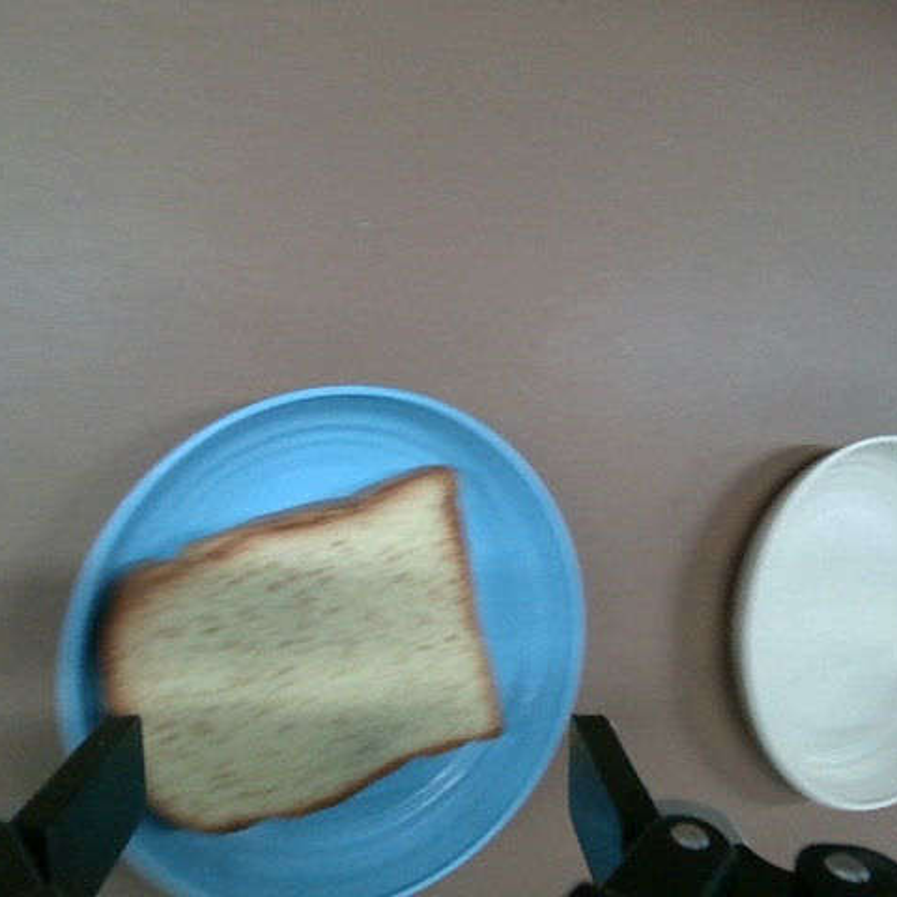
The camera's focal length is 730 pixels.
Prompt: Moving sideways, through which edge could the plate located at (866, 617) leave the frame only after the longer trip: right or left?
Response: left

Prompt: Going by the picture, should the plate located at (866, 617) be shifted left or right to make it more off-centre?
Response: right

